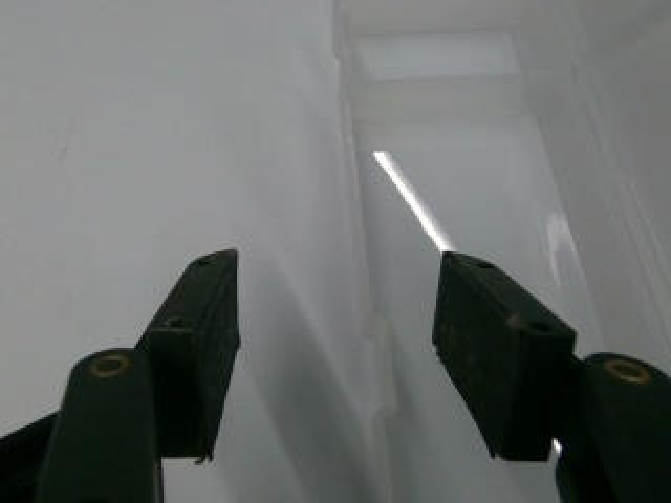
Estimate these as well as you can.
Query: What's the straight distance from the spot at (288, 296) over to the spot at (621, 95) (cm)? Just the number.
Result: 14.1
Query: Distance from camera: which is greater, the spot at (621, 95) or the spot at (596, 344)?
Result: spot at (621, 95)
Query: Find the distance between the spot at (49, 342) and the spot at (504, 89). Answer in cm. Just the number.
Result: 17.5
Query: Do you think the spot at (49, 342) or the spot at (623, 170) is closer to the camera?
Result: spot at (49, 342)
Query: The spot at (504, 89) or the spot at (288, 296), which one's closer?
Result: spot at (288, 296)
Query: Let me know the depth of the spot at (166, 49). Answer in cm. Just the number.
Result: 17.0
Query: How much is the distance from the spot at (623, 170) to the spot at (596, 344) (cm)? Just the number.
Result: 6.2
